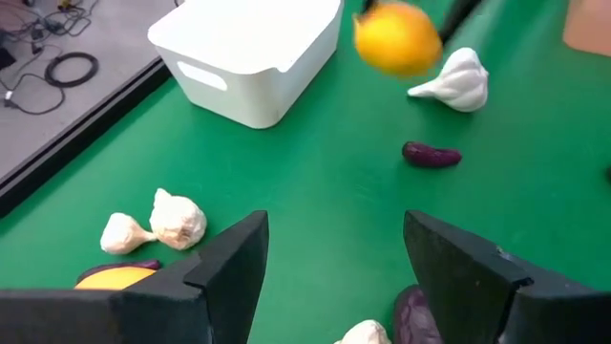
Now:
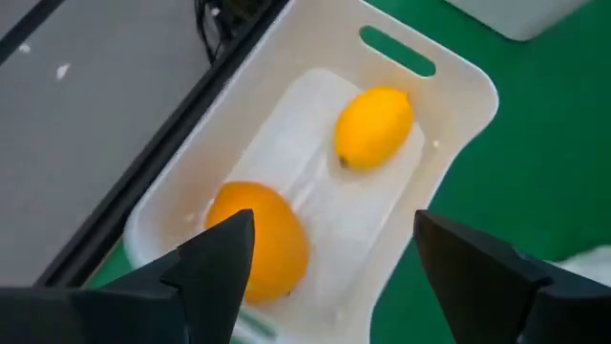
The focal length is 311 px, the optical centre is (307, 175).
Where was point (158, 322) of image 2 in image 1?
on the gripper
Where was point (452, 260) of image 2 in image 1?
on the gripper
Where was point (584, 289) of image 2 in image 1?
on the gripper
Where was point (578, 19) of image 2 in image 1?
out of view
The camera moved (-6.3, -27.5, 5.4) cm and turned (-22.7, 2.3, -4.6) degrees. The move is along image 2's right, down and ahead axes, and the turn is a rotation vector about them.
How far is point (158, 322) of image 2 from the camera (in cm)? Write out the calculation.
Same point in image 1: it moves with the camera, so can't triangulate
Depth by eye ~ 5.2 cm
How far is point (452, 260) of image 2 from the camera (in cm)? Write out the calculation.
Same point in image 1: it moves with the camera, so can't triangulate
Depth by eye ~ 8.4 cm
